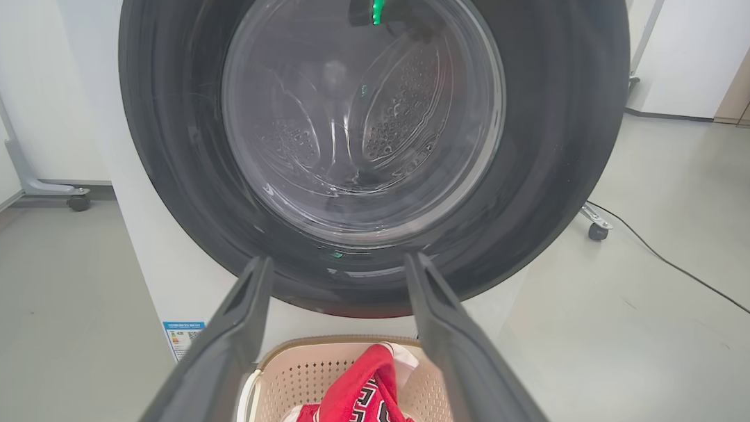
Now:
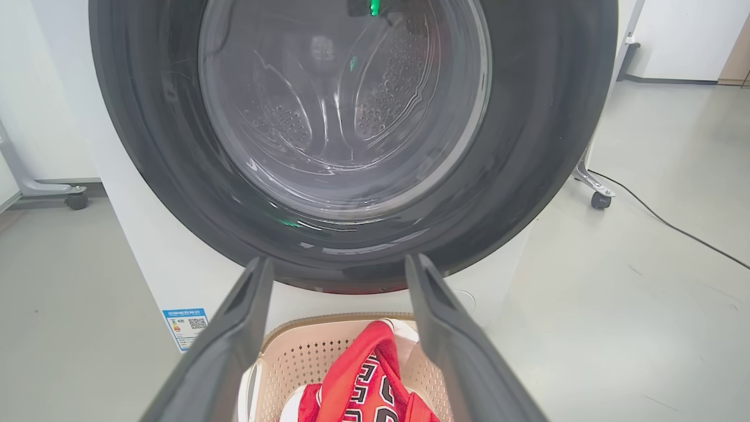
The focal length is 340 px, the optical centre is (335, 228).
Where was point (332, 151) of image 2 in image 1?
[338, 171]
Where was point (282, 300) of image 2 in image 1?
[282, 319]
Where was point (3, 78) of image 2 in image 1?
[16, 77]
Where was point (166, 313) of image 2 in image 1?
[166, 324]
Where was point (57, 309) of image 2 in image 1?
[53, 312]
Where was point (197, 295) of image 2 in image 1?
[198, 307]
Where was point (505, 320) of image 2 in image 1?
[502, 348]
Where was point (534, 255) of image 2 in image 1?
[532, 283]
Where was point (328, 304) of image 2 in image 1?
[328, 325]
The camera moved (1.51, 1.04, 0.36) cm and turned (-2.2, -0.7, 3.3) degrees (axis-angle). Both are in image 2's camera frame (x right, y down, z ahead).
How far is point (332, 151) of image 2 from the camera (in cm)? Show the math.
In image 1: (338, 171)
Lens distortion: small
With the camera's turn undone = (338, 171) rotated by (2.2, 0.7, -3.3) degrees = (339, 157)
Disparity in x = 339 − 332 = 7 px, too small to triangulate
Depth by eye ≈ 42.6 cm
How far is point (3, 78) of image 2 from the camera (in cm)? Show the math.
In image 1: (16, 77)
Lens distortion: too large to triangulate
Depth by eye ≈ 77.5 cm
